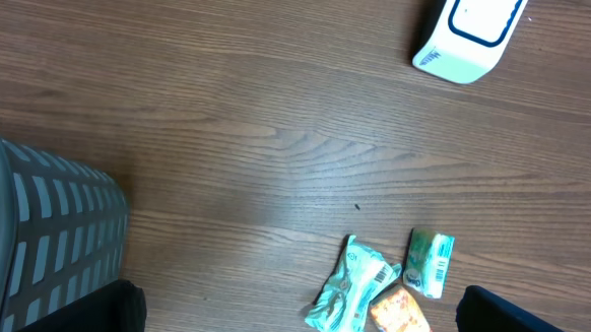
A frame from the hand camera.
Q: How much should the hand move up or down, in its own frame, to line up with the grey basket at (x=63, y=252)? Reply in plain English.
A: The TCP, moving up or down in the tool frame to center on the grey basket at (x=63, y=252), needs to go 6.1 cm down.
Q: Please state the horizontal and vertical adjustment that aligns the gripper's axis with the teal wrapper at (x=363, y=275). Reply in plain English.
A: To center the teal wrapper at (x=363, y=275) on the tool axis, the gripper moves 7.7 cm right and 20.1 cm down.
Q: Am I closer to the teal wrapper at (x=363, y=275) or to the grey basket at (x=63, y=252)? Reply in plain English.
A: Of the grey basket and the teal wrapper at (x=363, y=275), the fingertips are closer to the grey basket.
